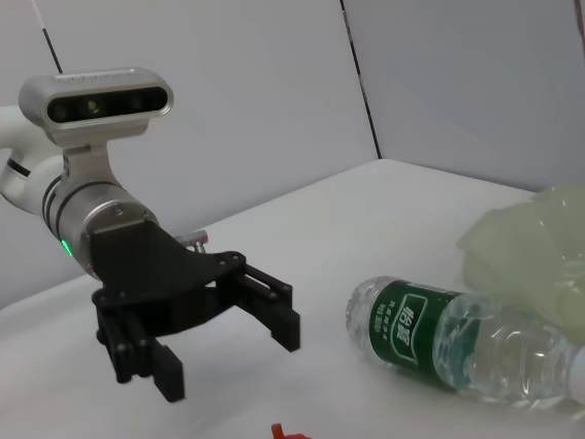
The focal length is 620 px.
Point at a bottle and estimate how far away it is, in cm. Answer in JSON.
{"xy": [489, 348], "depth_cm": 37.3}
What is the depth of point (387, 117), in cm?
91.7
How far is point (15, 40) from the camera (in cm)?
80.7
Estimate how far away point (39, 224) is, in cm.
85.7
